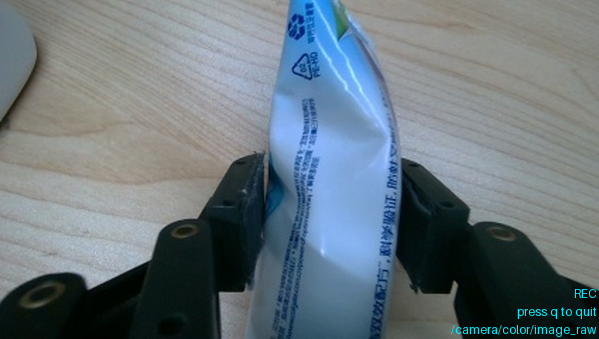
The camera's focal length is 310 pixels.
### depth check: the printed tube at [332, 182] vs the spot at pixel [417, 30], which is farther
spot at pixel [417, 30]

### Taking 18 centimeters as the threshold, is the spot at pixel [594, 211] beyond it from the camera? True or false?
false

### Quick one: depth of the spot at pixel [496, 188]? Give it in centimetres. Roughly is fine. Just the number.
12

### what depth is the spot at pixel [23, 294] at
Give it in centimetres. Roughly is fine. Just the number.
5

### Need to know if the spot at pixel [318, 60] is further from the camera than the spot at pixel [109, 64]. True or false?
false

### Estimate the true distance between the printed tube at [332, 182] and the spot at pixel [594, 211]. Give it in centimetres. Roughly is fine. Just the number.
11

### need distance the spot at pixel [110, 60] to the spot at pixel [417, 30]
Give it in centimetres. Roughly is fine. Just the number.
13

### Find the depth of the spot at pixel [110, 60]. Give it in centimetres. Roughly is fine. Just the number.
12

